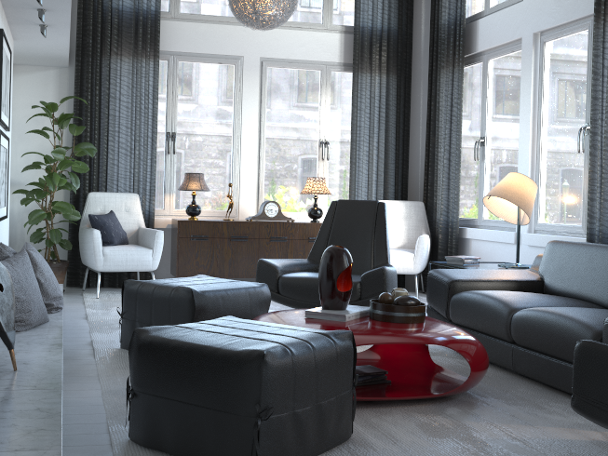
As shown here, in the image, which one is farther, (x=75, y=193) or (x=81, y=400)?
(x=75, y=193)

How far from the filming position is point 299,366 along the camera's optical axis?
253 centimetres

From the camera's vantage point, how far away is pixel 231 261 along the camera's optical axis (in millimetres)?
6932

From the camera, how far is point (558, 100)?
19.6 ft

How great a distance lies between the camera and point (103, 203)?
6783 mm

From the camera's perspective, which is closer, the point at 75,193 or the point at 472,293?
the point at 472,293

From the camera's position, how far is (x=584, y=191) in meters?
5.62

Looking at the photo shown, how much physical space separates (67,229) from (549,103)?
4033 mm

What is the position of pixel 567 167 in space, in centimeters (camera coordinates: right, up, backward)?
(183, 42, -586)

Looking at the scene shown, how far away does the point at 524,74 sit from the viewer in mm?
6280

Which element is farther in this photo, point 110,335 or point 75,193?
point 75,193

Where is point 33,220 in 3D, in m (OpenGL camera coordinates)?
(-2.06, 0.06, -6.17)

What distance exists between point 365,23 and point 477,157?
1674 mm

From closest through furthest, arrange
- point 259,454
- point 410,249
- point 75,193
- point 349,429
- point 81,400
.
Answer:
point 259,454
point 349,429
point 81,400
point 75,193
point 410,249

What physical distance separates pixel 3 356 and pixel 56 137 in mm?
4041

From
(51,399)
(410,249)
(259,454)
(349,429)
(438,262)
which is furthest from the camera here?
(410,249)

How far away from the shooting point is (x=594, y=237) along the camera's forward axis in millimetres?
5314

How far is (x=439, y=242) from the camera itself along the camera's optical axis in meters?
7.24

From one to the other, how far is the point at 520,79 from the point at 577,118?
0.84 meters

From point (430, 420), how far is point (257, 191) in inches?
180

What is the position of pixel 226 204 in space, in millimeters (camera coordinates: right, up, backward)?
(-699, 215, -7421)

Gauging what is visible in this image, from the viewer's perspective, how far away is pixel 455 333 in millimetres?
3441

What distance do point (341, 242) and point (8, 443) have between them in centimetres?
340
